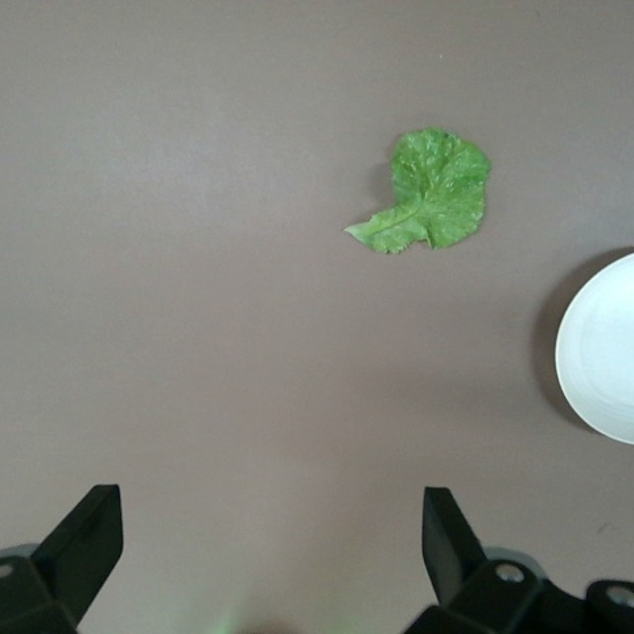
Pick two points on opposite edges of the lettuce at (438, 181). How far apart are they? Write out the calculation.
True size ≈ 14.3 cm
Edge pixels: (397, 252), (464, 138)
Apparent size = √((464 - 397)² + (252 - 138)²) = 132 px
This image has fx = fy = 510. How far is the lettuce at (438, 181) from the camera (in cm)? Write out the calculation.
Depth = focal length · true size / apparent size = 510 · 14.3 / 132 = 55.2 cm
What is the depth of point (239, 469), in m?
0.657
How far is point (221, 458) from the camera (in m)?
0.657
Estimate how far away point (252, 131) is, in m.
0.586
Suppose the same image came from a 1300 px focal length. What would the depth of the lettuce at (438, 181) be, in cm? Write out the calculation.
Depth = focal length · true size / apparent size = 1300 · 14.3 / 132 = 140.8 cm
